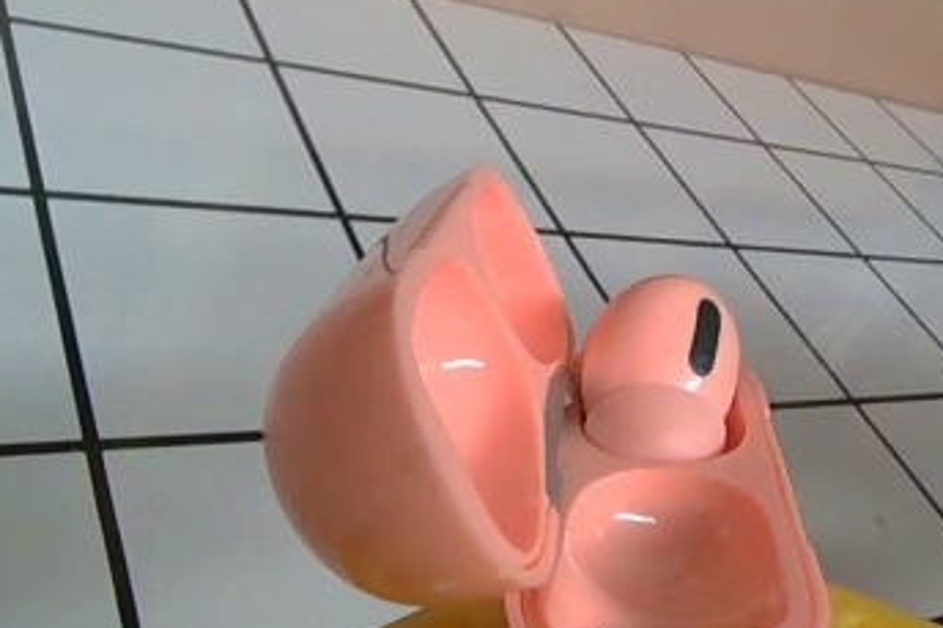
Suppose a radar at the camera lens pinged once. Would the echo off the earbud at (x=659, y=366) arrive after the echo off the flipped-up lid? Answer: yes
Should I tell a person facing the camera to turn to their left from the earbud at (x=659, y=366) to find the flipped-up lid? Answer: no
First claim: the flipped-up lid is closer to the camera than the earbud at (x=659, y=366). Second claim: the earbud at (x=659, y=366) is closer to the camera than the flipped-up lid. Which should be accepted, the first claim or the second claim? Answer: the first claim
Which appears later when sweeping across the photo from right to left, the earbud at (x=659, y=366) or the flipped-up lid? Answer: the flipped-up lid
